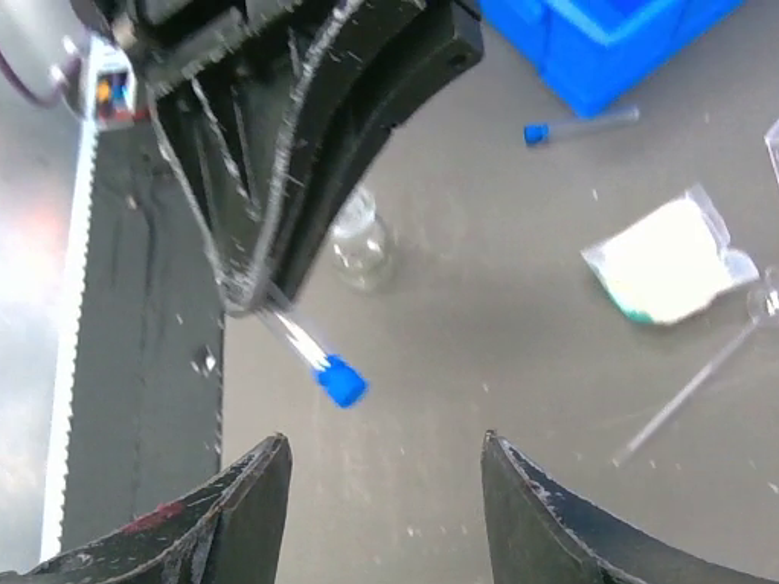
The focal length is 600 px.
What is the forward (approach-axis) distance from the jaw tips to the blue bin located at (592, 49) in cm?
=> 34.2
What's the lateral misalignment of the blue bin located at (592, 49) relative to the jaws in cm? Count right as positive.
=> 13.4
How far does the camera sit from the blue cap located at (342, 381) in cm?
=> 19.9
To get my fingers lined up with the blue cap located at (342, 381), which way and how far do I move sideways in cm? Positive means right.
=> -1.6
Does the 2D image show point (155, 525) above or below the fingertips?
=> below
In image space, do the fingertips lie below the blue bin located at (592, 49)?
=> yes
